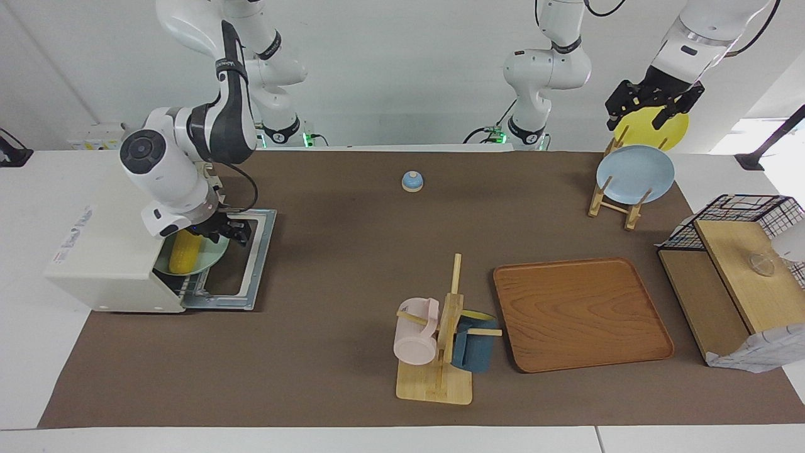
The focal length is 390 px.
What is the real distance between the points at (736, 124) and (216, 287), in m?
2.512
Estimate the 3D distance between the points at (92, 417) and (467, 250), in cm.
89.7
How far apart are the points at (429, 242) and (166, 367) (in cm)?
67.5
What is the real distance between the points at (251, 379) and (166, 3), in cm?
73.5
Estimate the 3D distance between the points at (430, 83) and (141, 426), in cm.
158.4
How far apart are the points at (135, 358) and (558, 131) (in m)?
1.987
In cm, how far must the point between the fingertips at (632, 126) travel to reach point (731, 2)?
26.4
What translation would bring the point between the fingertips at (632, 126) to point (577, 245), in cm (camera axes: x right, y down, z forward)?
2.7, 24.6, 29.4
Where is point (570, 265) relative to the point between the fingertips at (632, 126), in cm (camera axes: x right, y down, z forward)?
-1.1, 29.6, 25.0
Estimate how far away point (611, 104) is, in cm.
69.9
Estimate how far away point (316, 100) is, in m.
1.807
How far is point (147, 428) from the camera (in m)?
0.773
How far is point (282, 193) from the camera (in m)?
1.136
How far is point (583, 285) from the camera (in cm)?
97.0
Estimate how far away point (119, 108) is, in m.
1.781
